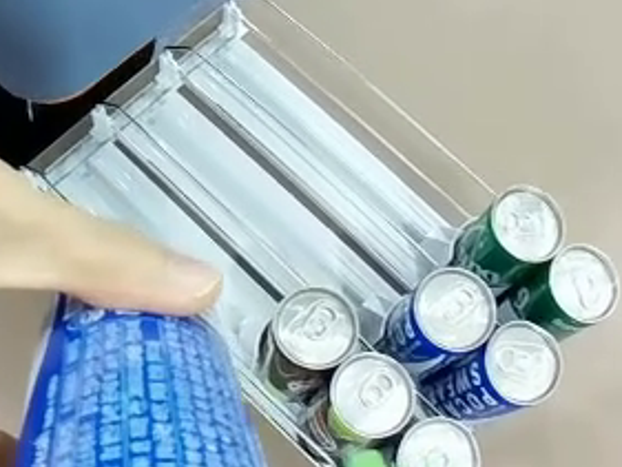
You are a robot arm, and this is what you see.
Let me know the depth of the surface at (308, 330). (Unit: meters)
0.476 meters
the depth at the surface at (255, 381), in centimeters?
56.4 centimeters
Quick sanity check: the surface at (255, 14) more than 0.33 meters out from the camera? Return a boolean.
true
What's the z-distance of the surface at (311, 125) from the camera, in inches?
25.9 inches
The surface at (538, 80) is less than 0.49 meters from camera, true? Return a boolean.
false
